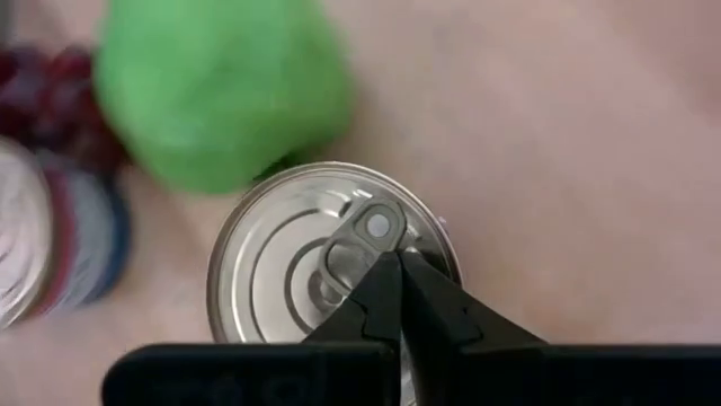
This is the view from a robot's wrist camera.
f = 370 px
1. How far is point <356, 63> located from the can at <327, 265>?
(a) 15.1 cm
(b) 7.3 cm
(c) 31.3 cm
b
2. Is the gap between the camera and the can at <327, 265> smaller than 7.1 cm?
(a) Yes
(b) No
b
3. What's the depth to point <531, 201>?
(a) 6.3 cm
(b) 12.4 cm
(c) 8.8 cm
b
